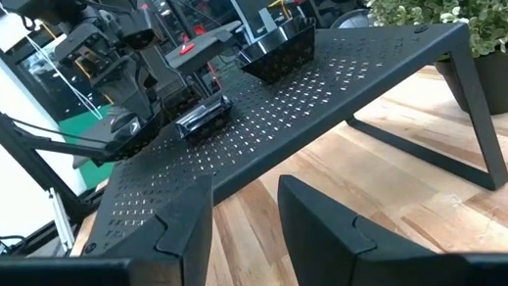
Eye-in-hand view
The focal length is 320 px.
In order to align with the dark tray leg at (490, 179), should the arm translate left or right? right
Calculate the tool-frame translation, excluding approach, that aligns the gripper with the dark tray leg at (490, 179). right 221 mm, then down 76 mm
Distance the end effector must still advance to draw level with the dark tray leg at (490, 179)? around 143 mm
